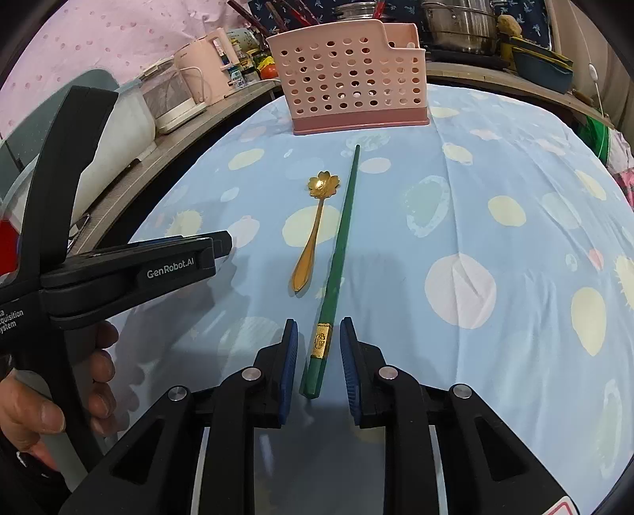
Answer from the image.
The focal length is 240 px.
Along the camera's viewing axis, the desk at (x=455, y=197) is 7 in out.
Along the camera's viewing axis, pixel (x=143, y=309) is 7 in out.
From where the picture was taken, pixel (x=310, y=447) is about 4 in away.
The distance between the lens and pixel (x=251, y=60) is 29 in.
The desk at (x=455, y=197) and pixel (x=480, y=274) are 3 in apart.
The Euclidean distance from pixel (x=295, y=258) to pixel (x=143, y=309) measures 6 in.
The range from the camera to pixel (x=295, y=258) is 7 in.
Pixel (x=504, y=164) is farther from the camera than pixel (x=480, y=274) by 2 in.
